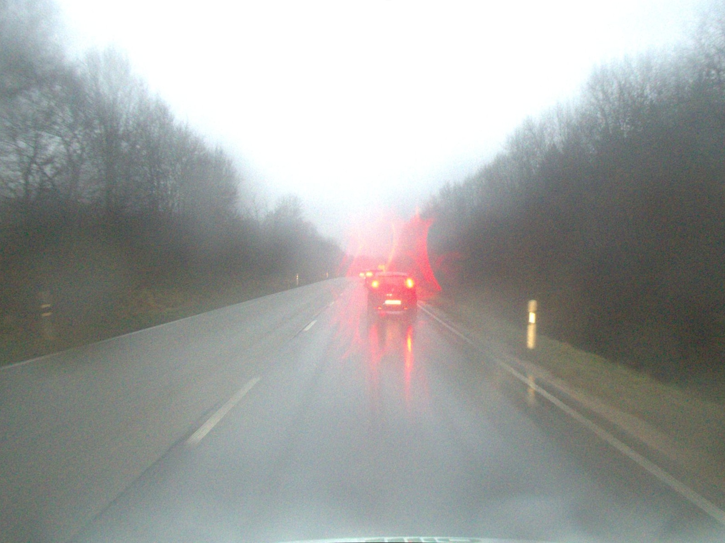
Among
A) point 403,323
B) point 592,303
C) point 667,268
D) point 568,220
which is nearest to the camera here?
point 667,268

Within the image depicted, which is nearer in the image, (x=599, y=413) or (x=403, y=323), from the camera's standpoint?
(x=599, y=413)

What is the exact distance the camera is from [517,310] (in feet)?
47.3

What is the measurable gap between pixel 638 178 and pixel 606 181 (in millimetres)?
985

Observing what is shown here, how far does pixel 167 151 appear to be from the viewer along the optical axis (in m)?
40.3

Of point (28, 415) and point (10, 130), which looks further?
point (10, 130)

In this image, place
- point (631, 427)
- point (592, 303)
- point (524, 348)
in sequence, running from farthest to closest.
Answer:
point (592, 303) → point (524, 348) → point (631, 427)

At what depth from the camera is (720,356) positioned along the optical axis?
15809 mm

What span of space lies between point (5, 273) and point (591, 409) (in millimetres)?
18540

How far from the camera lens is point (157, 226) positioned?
37.1 m

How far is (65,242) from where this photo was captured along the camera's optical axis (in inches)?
1065

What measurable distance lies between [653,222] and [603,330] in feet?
11.8

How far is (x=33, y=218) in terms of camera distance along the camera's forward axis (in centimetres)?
2394

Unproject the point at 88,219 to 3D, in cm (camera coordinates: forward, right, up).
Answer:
(2693, -996, 181)

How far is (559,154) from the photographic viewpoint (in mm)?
30275

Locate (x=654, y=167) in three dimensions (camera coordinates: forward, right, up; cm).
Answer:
(2262, 913, 312)

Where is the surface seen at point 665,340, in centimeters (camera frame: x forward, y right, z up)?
(1869, 784, -171)

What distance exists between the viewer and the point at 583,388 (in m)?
9.70

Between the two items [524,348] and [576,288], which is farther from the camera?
[576,288]

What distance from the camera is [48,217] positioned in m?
26.0

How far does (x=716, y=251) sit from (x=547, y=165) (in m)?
14.4

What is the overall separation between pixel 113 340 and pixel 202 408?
8.37m

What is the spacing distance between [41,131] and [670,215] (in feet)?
65.8
